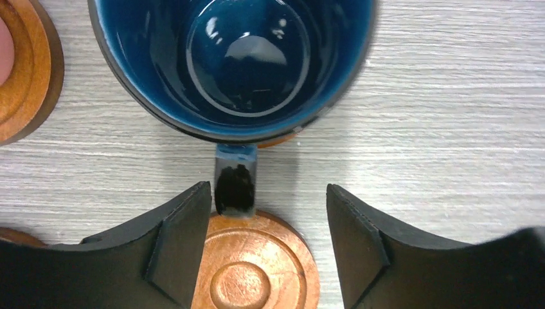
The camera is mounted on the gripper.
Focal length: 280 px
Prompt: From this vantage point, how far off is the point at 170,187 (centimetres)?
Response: 18.4 centimetres from the camera.

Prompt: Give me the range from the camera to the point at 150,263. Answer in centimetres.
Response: 7.7 centimetres, roughly.

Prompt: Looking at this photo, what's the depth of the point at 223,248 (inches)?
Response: Roughly 7.1 inches.

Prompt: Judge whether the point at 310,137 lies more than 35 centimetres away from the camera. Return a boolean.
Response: false

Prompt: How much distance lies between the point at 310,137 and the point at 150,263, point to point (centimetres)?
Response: I get 13.1 centimetres.

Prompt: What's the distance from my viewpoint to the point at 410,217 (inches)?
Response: I'd say 7.7 inches.

